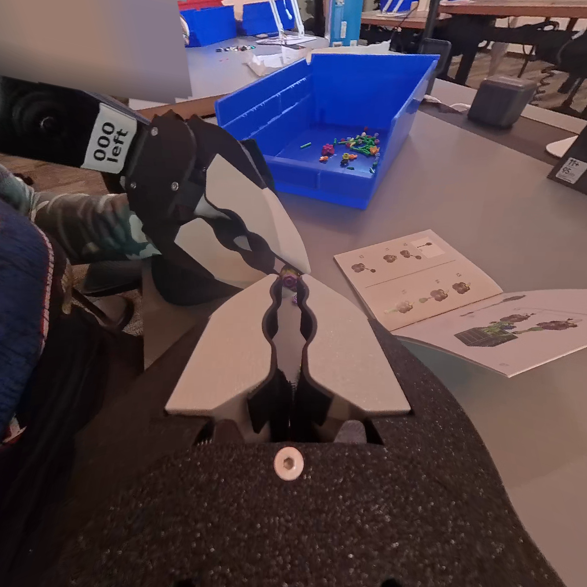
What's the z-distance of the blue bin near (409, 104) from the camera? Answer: 10.4 inches
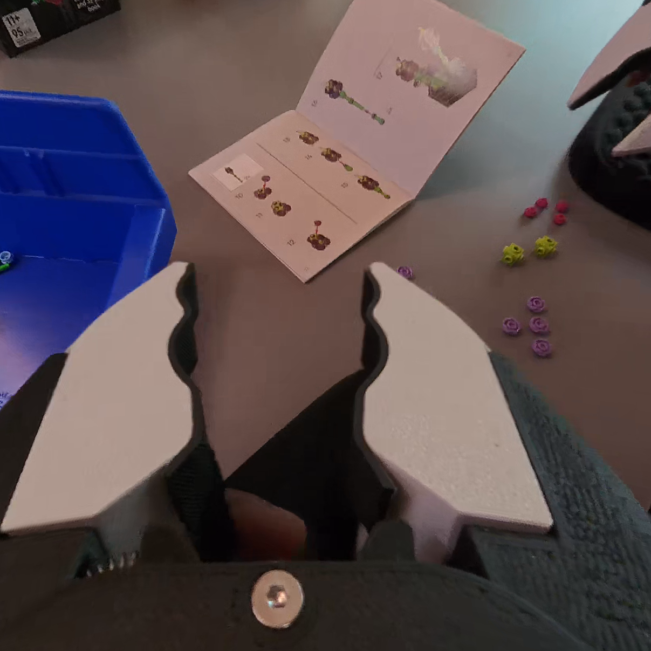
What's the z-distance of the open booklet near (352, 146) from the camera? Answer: 12.2 inches
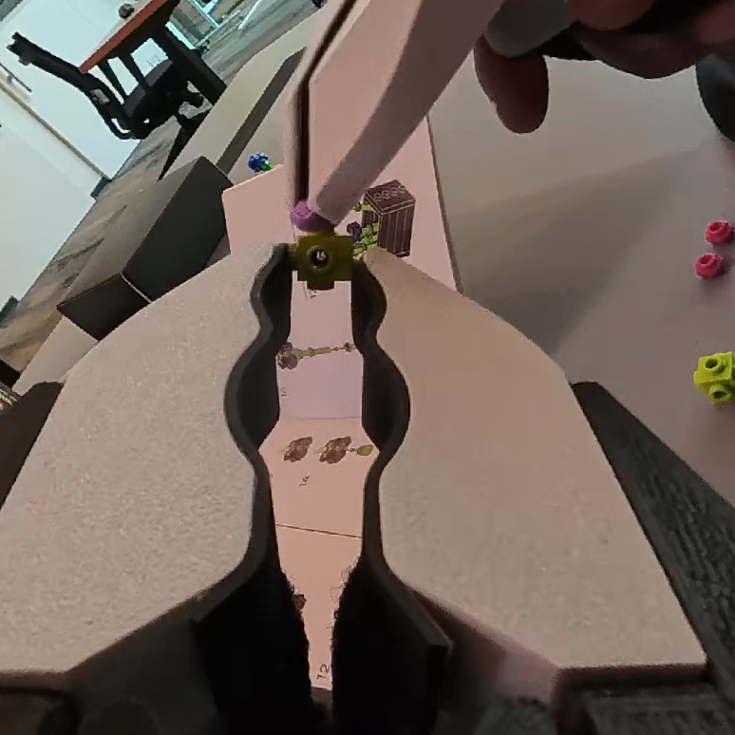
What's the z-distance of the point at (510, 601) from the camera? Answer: 2.8 inches
